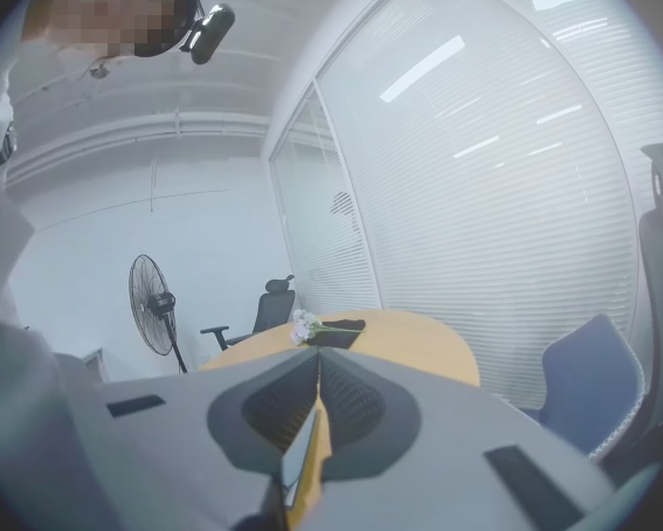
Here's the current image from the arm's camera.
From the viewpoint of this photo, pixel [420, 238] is 725 mm away.
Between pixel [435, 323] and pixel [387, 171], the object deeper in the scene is pixel [387, 171].
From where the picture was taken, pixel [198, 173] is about 1589 mm away.
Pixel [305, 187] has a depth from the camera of 1374 mm.
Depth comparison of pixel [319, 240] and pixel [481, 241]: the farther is pixel [319, 240].
